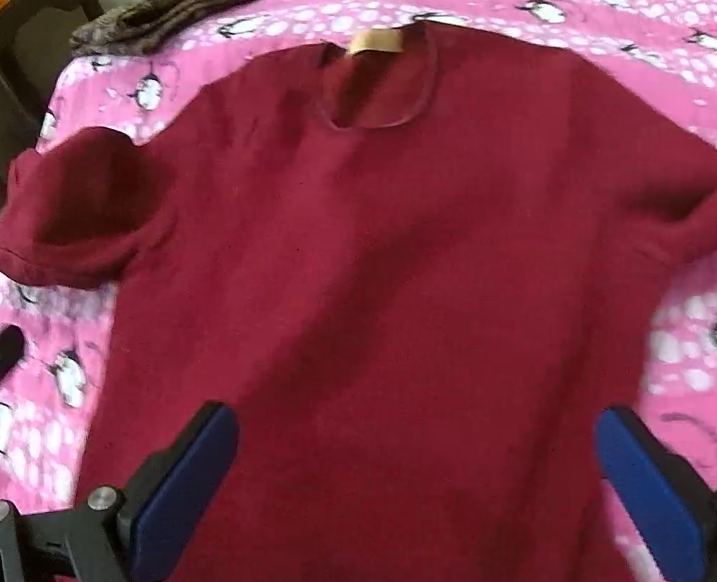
How much distance separates the camera from the surface at [427, 103] (metres)?
Answer:
Approx. 0.277 meters.
How much distance separates the camera from the surface at [617, 87] (metres)?
Answer:
Approx. 0.241 meters.
How much distance separates the camera from the surface at [705, 385] (metres)?
Answer:
Approx. 0.172 meters.
How much distance separates the camera from the surface at [461, 444] (metres)?
Answer:
Approx. 0.185 meters.
How much distance separates the camera from the surface at [187, 455] (metres)?
Answer:
Approx. 0.089 meters.
How much distance separates the camera from the surface at [448, 426] (metres)?
Answer:
Approx. 0.191 meters.
What's the camera's distance to the surface at [380, 207] (metres)?
Answer:
Approx. 0.245 meters.
